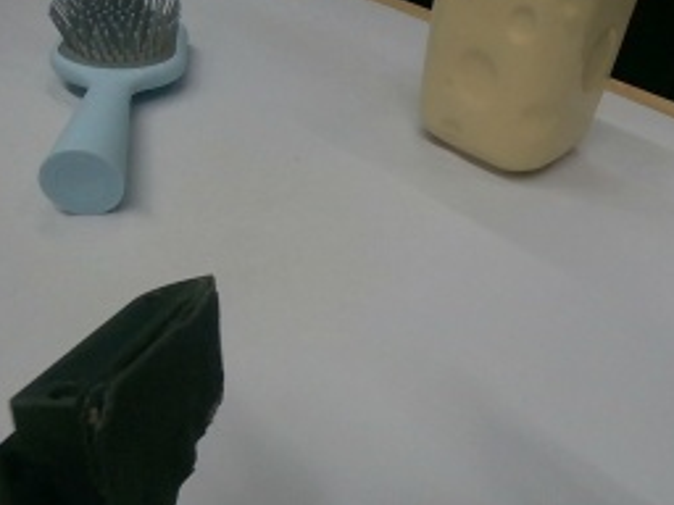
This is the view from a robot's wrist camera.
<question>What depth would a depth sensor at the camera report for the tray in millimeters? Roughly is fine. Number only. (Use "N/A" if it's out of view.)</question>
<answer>N/A</answer>
<question>What's the range from the camera to the cream square cup near (527, 59) in millimeters? Roughly is fine. Number only. (Use "N/A" if it's out of view.)</question>
<answer>264</answer>
<question>The surface at (596, 85) is how far from the camera in millimeters? Roughly is fine. Number only.</question>
<answer>292</answer>
<question>Find a light blue hairbrush. Give the pixel, then the depth in millimeters. (Use "N/A" if it's out of view.)</question>
<answer>(111, 80), 318 mm</answer>
